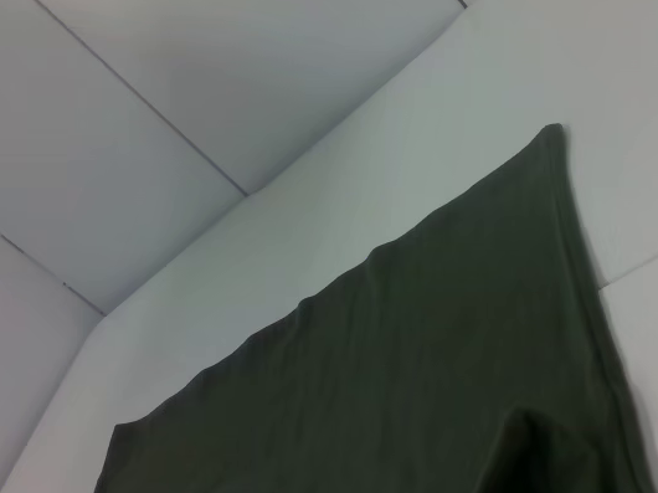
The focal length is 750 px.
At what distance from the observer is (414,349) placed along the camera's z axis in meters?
0.473

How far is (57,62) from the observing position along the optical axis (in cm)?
103.2

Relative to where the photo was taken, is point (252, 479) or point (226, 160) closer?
point (252, 479)

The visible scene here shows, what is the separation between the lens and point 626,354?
34.0cm

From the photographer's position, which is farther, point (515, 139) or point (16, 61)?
point (16, 61)

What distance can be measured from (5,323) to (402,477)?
93.8cm

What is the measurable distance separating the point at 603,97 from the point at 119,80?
708 millimetres

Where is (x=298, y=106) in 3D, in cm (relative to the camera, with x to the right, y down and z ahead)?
(-4.1, -18.7, 100.3)

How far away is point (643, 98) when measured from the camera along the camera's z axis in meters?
0.480

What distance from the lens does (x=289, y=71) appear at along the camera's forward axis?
3.207 ft

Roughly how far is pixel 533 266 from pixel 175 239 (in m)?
0.824

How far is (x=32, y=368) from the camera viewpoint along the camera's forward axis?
115.8 cm

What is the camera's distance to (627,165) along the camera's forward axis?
0.443m

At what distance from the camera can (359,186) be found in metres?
0.765

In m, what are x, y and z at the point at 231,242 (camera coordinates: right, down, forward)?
(-0.129, -0.005, 0.992)

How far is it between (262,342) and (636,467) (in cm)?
41.6

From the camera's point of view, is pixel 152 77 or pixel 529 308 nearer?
pixel 529 308
